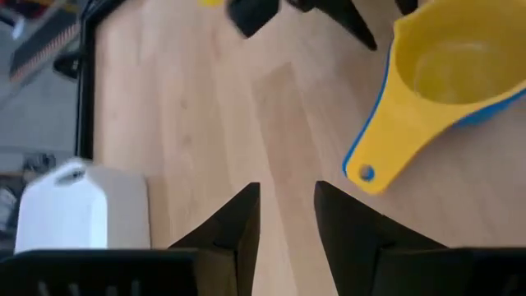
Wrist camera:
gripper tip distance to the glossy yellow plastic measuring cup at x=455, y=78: 16.2cm
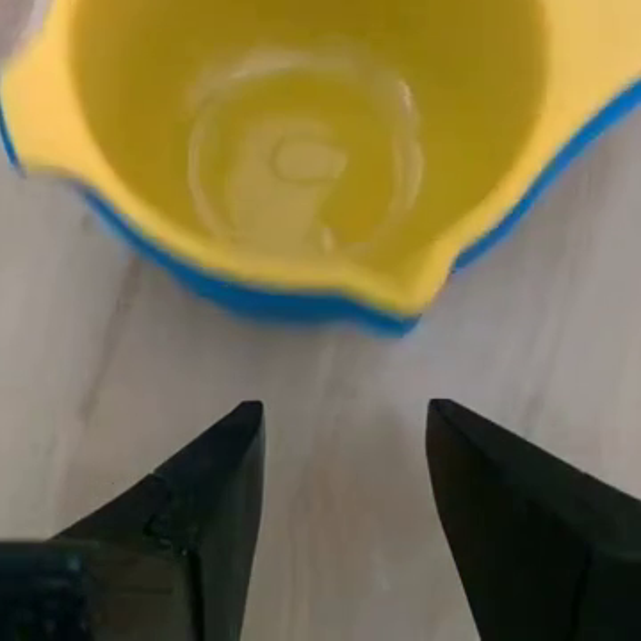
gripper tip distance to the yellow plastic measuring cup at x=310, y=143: 6.2cm
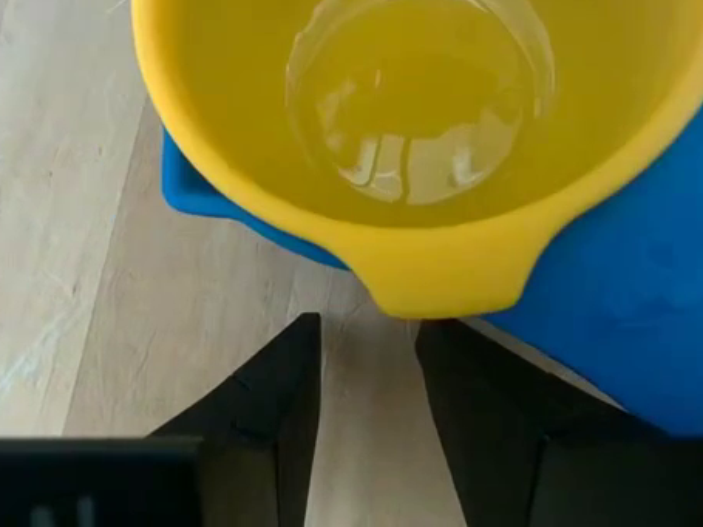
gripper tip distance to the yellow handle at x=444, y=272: 4.7cm
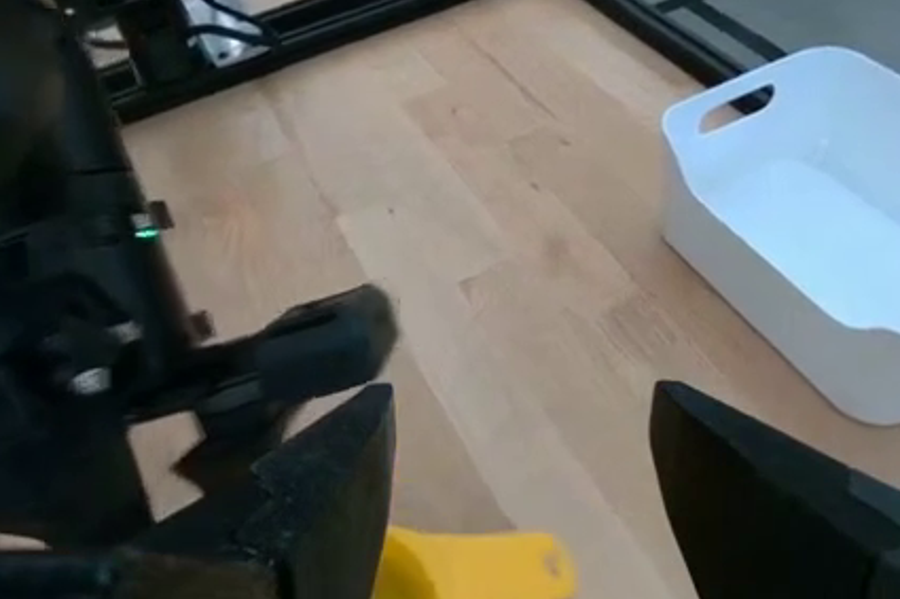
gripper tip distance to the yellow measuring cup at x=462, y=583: 17.9cm
